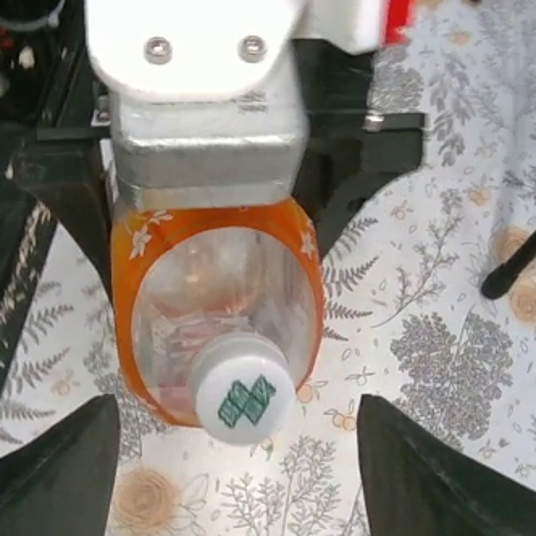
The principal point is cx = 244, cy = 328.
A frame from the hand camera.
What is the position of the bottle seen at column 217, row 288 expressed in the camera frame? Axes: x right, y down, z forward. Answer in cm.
-0.9, -1.3, 21.4
